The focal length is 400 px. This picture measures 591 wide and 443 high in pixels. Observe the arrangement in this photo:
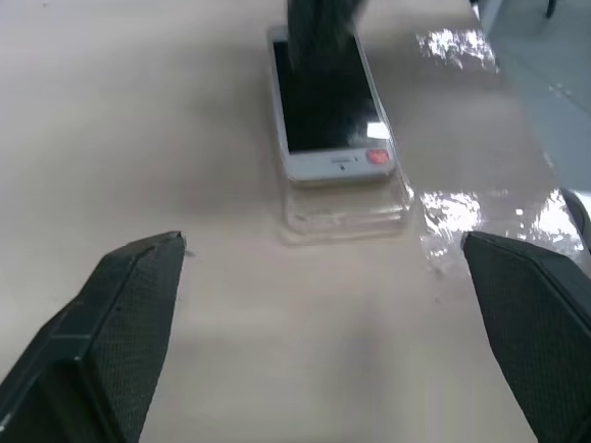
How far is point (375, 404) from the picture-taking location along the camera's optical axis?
0.440 ft

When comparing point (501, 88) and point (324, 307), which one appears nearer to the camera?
point (324, 307)

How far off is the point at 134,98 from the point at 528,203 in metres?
0.209

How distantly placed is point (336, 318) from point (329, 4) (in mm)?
122

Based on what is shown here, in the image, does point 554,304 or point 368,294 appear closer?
point 554,304

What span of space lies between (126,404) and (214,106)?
17.9 cm

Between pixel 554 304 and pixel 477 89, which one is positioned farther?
pixel 477 89

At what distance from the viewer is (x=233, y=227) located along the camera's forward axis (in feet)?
0.580

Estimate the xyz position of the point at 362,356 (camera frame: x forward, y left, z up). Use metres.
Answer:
(0.144, -0.024, -0.048)

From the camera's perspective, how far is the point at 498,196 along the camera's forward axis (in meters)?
0.190

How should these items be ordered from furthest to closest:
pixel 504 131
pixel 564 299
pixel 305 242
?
pixel 504 131, pixel 305 242, pixel 564 299

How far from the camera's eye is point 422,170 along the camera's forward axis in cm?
19.8

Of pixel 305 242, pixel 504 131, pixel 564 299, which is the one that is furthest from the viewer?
pixel 504 131

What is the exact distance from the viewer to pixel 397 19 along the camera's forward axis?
0.277 m

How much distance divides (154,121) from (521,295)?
0.628ft

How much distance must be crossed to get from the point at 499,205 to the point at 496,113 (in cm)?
6.6

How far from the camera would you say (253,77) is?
23.4 cm

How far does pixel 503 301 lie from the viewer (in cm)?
8.3

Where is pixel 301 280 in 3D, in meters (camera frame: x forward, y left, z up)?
(0.163, -0.003, -0.024)

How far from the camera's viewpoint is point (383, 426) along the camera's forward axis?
0.427 feet

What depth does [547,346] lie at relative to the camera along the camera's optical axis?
0.224 feet

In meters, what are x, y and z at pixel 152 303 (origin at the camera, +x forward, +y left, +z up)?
(0.080, 0.028, -0.016)

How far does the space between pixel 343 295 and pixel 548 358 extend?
9.5cm
